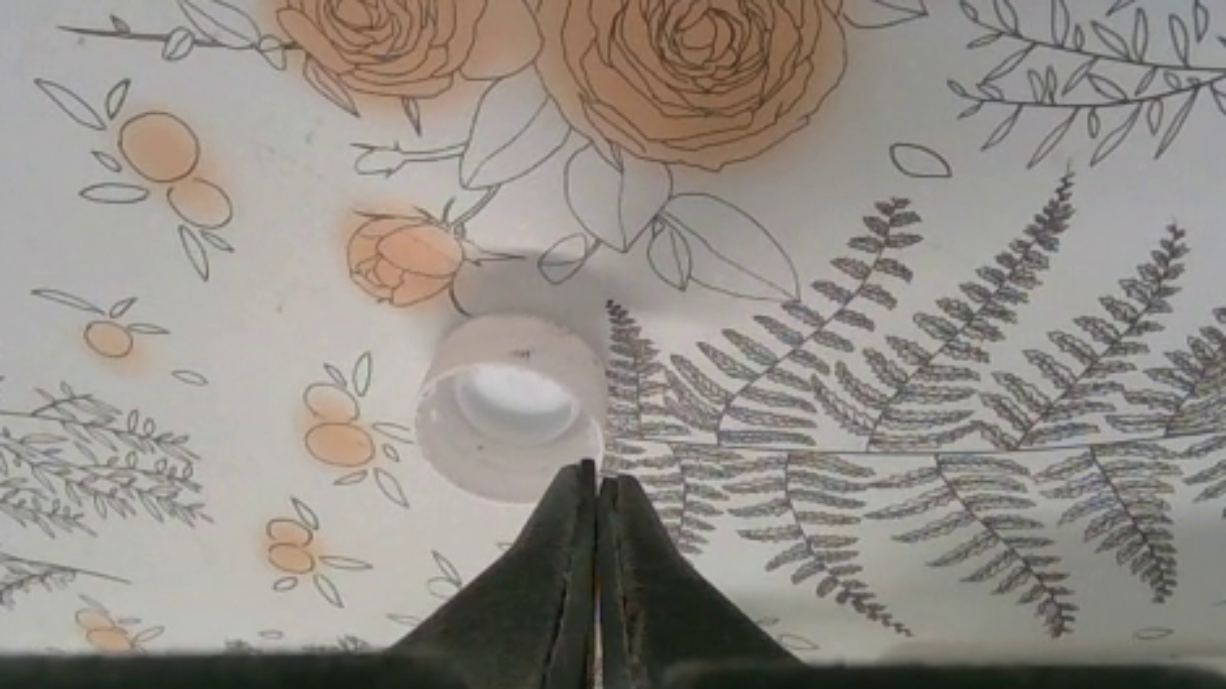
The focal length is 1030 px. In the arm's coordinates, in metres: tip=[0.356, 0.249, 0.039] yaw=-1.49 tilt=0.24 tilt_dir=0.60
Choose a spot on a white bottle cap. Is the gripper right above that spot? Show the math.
White bottle cap: pixel (502, 403)
Spot straight below the gripper: (616, 396)
Error right in the picture ≈ -0.019 m
Error up in the picture ≈ -0.004 m
Picture right, in the arm's axes = (cos(yaw), sin(yaw)) = (cos(-1.49), sin(-1.49)) = (0.081, -0.997)
Picture up, in the arm's axes = (-sin(yaw), cos(yaw)) = (0.997, 0.081)
Move = error right × picture right + error up × picture up = -0.019 × (0.081, -0.997) + (-0.004) × (0.997, 0.081) = (-0.006, 0.019) m
Goal = tip + move = (0.356, 0.249) + (-0.006, 0.019) = (0.350, 0.268) m
Distance to move = √((-0.006)² + 0.019²) = 0.01992 m
Lined up (within 0.02 m)? 0.01992 < 0.02, so yes
